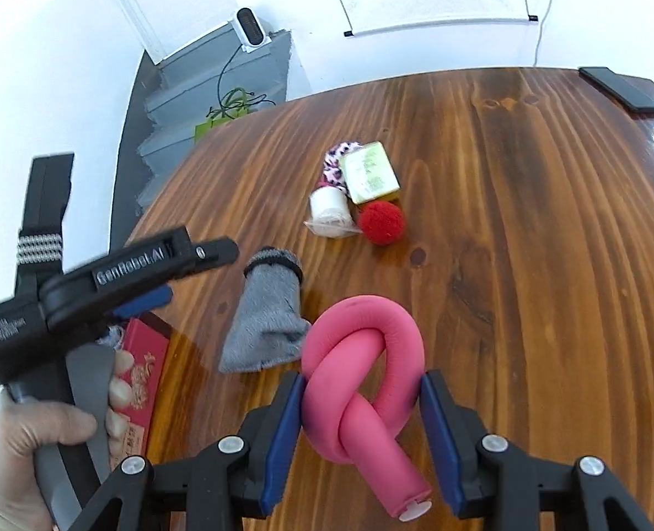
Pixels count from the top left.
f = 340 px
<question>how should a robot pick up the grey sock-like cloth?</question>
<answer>pinch a fold of the soft fabric gently and lift it slowly so it doesn't slip.</answer>
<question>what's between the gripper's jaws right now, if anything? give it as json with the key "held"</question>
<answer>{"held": "pink knotted foam tube"}</answer>
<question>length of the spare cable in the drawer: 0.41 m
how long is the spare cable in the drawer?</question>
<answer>the spare cable in the drawer is 0.41 m long.</answer>
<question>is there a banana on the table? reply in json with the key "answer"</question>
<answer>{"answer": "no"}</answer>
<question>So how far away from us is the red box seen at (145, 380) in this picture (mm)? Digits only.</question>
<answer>303</answer>
